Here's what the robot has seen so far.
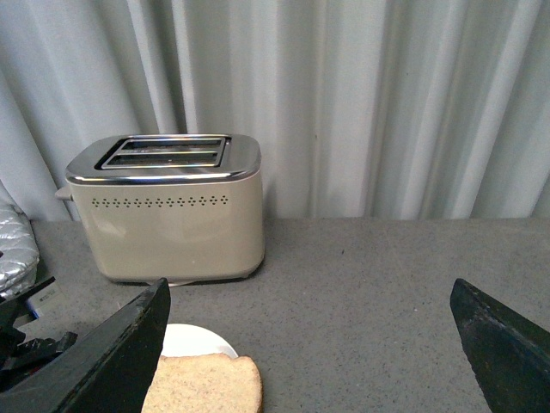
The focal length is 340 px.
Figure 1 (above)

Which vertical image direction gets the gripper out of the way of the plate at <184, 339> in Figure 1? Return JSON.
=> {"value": "up"}
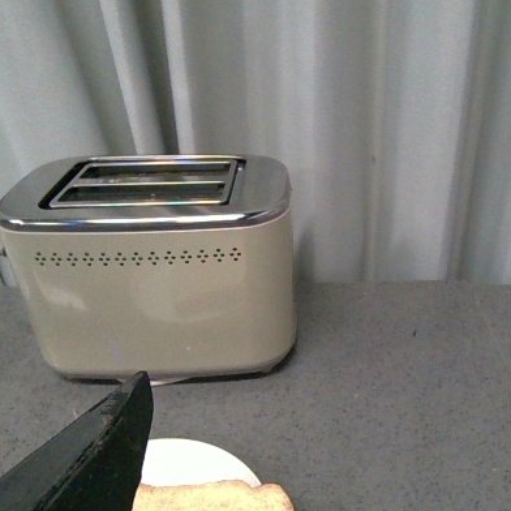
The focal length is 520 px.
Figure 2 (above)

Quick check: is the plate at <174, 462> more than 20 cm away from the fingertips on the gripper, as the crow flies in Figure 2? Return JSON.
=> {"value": true}
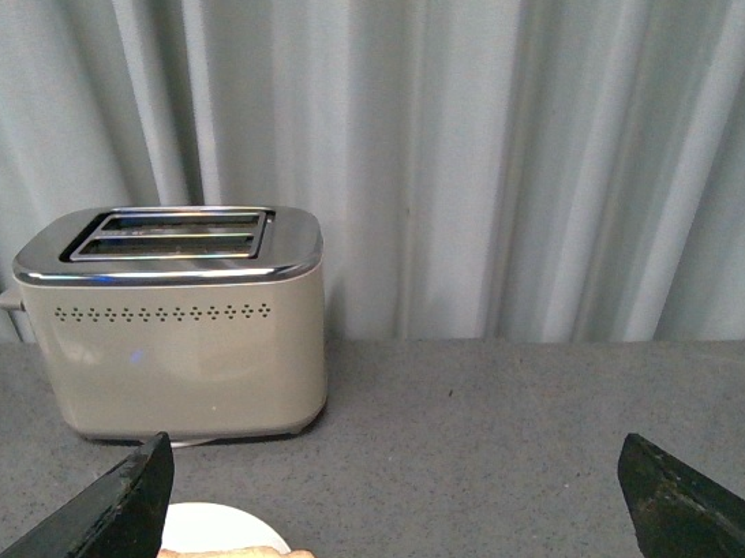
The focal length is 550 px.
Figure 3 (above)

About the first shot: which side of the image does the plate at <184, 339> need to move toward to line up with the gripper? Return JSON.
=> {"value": "right"}
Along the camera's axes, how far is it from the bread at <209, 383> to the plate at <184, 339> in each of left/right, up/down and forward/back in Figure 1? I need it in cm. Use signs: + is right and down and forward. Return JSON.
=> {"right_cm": -4.3, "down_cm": -2.1, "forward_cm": 6.5}
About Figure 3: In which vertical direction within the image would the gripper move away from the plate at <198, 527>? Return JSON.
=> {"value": "up"}
